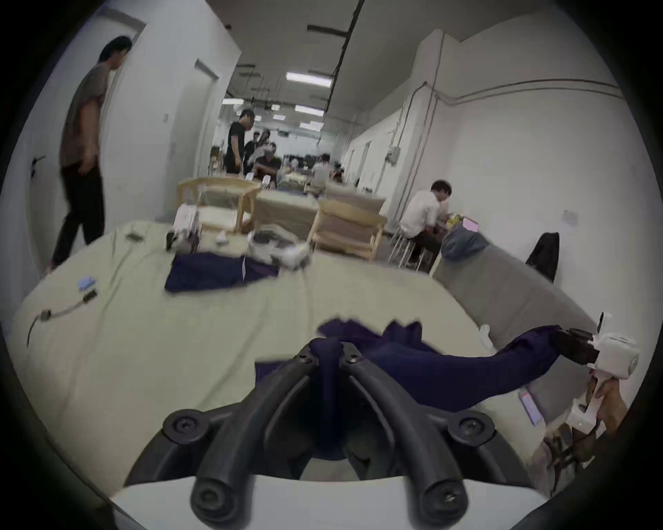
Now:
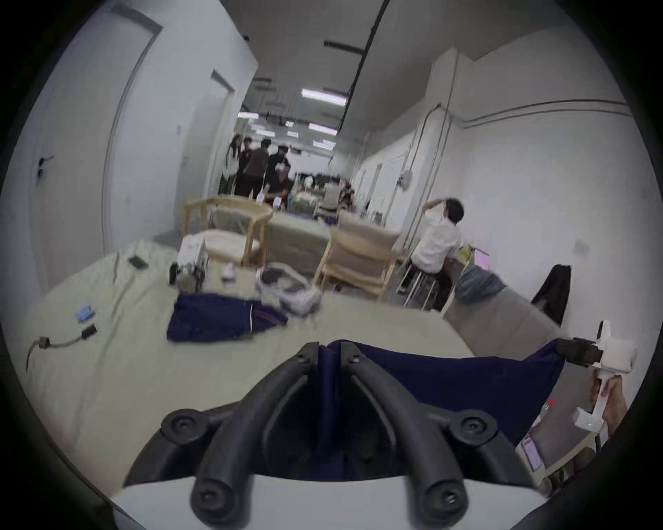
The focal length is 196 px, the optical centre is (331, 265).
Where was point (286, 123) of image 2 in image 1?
[272, 107]
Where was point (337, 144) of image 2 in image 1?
[325, 125]
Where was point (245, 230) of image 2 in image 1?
[236, 205]
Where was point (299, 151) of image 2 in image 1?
[287, 134]
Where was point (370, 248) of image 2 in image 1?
[359, 214]
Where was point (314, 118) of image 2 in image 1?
[300, 100]
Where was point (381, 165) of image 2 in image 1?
[369, 143]
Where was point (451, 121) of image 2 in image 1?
[438, 99]
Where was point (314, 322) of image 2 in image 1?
[304, 275]
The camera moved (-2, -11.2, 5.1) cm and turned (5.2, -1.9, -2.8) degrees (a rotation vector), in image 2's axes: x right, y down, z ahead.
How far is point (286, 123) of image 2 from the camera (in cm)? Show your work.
Match in image 1: (272, 107)
Lens distortion: too large to triangulate
Depth by eye ≈ 643.7 cm
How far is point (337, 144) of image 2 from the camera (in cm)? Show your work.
Match in image 1: (325, 125)
Lens distortion: too large to triangulate
Depth by eye ≈ 687.7 cm
